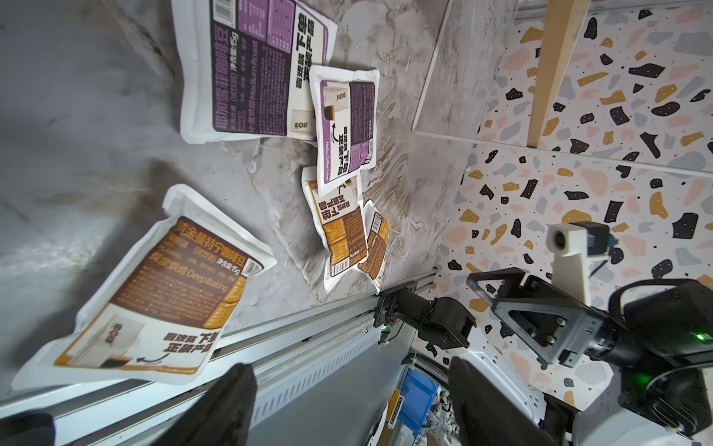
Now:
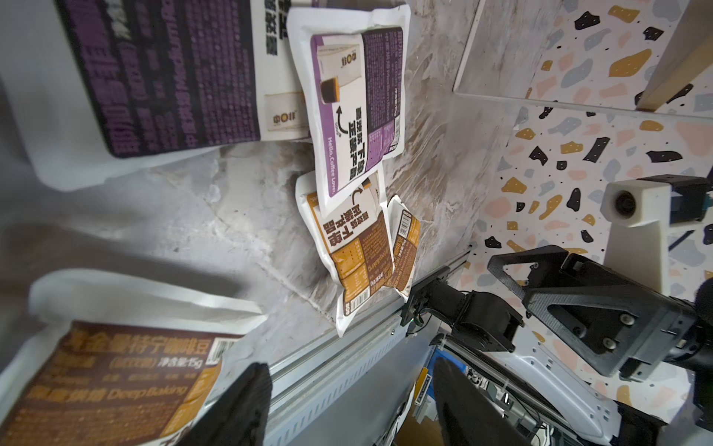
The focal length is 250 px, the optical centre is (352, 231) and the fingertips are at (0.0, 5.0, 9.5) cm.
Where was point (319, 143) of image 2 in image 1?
[320, 144]
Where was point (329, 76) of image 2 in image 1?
[329, 104]
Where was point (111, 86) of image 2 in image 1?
[223, 92]
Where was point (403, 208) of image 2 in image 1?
[375, 211]
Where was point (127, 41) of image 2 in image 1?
[234, 72]
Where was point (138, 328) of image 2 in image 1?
[211, 233]
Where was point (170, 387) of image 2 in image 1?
[219, 282]
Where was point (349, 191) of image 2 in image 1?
[337, 184]
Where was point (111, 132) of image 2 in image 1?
[216, 116]
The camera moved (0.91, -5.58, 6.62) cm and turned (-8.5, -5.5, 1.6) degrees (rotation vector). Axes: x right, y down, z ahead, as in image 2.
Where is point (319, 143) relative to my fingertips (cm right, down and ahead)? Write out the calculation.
In image 1: (320, 144)
Lens distortion: small, but non-square pixels can throw off triangulation
Depth by eye ≈ 14.1 cm
Right of the camera ≈ -1.8 cm
Down from the camera ≈ -4.7 cm
Offset = (right, down, depth) - fingertips = (-1.8, -4.7, 14.1) - (0.0, 5.0, 9.5) = (-1.8, -9.7, 4.6) cm
Between the fingers? no
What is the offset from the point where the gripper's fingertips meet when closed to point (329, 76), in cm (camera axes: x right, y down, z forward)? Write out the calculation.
In image 1: (329, 104)
Lens distortion: small, but non-square pixels can throw off triangulation
Depth by eye ≈ 13.2 cm
Right of the camera ≈ -1.2 cm
Down from the camera ≈ -7.7 cm
Offset = (right, down, depth) - fingertips = (-1.2, -7.7, 13.2) - (0.0, 5.0, 9.5) = (-1.2, -12.7, 3.7) cm
Between the fingers? no
